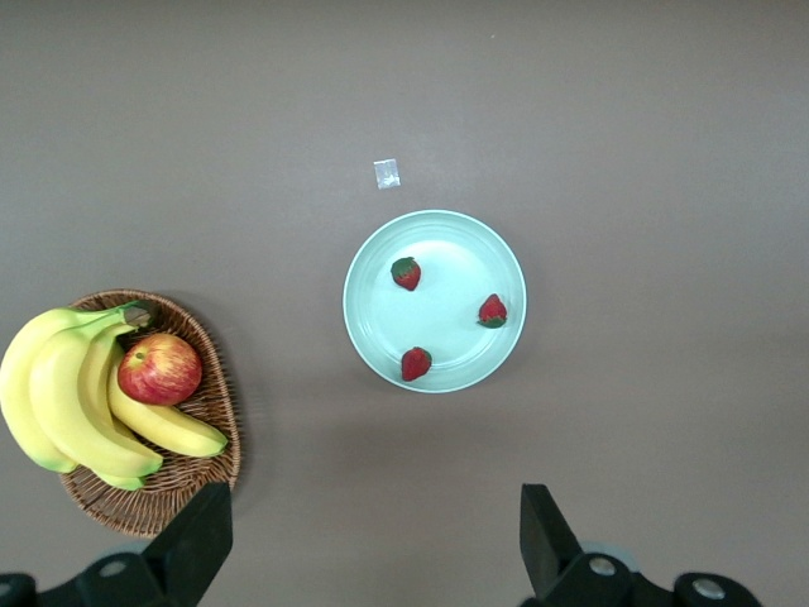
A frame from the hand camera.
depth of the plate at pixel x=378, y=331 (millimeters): 545
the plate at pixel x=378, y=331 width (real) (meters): 0.198
